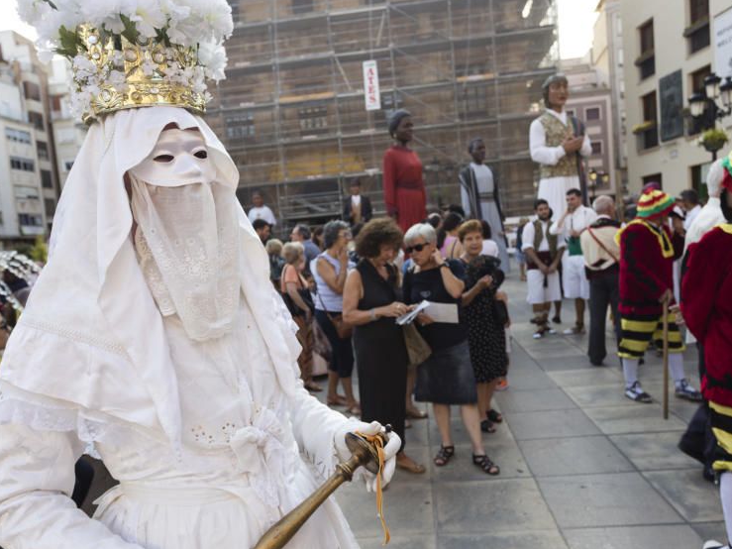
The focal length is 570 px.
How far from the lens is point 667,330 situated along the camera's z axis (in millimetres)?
4972

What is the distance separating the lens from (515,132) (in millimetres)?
23839

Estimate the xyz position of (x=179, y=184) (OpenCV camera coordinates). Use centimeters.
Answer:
(-49, -23, 151)

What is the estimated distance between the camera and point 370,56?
23.9 m

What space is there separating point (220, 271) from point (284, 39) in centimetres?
2601

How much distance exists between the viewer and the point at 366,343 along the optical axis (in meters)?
4.36

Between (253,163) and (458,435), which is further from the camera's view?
(253,163)

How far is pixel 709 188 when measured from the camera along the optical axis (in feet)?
14.0

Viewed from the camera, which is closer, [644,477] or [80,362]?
[80,362]

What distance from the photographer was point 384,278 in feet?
14.5

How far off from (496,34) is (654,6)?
6.10 meters

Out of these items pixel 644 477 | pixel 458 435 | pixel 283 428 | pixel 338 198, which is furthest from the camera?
pixel 338 198

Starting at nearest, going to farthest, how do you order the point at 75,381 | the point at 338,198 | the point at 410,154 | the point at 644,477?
the point at 75,381, the point at 644,477, the point at 410,154, the point at 338,198

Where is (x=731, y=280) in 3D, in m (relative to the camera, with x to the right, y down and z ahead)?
(1.78, 0.03, 2.74)

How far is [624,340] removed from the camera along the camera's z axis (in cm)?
546

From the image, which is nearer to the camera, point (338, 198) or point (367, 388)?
point (367, 388)

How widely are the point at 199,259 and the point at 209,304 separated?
0.13 meters

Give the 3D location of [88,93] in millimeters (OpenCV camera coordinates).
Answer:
(-756, -492, 1585)

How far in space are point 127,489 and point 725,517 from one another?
9.36 ft

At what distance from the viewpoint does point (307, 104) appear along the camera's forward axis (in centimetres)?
2494

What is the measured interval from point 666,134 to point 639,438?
69.7 ft

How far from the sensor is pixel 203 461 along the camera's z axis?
1.50 meters

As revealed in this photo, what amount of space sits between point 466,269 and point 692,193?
6301mm
